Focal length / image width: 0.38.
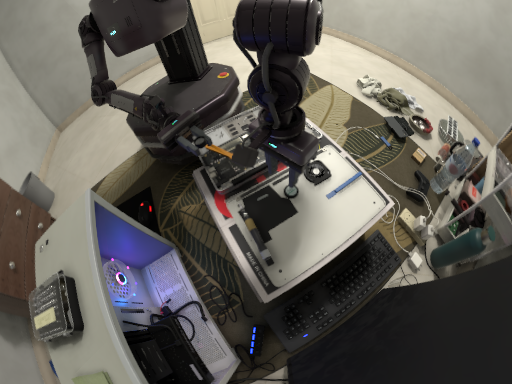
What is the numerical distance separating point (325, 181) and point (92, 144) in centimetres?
159.5

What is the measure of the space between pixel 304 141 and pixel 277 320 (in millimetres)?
481

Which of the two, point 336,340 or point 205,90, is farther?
point 205,90

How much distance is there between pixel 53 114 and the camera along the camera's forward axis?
1.241m

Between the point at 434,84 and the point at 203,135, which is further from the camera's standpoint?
the point at 434,84

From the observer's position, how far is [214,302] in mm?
518

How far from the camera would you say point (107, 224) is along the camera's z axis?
1.135 ft

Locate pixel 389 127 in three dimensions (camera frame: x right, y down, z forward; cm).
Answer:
(65.8, -31.8, 75.9)

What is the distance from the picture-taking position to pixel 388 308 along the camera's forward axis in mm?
306

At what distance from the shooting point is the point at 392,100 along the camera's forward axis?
2.724ft

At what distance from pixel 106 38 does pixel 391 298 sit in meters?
1.140

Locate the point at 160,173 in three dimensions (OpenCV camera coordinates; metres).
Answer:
(-0.435, -0.084, 0.806)

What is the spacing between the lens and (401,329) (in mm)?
197

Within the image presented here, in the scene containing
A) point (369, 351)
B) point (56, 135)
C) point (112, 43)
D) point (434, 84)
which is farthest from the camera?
point (56, 135)

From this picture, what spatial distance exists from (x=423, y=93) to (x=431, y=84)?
0.825 ft

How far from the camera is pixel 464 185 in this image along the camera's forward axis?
50.2cm

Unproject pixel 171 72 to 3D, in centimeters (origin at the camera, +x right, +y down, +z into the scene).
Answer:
(-37.1, -52.4, 68.0)

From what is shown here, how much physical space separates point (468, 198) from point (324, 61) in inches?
52.45

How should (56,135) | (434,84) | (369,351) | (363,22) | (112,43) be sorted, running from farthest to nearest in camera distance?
1. (56,135)
2. (363,22)
3. (434,84)
4. (112,43)
5. (369,351)

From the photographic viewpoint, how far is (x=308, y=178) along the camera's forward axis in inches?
17.57

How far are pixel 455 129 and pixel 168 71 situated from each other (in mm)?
1527

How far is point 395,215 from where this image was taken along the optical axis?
579 mm

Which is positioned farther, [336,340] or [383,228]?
[383,228]
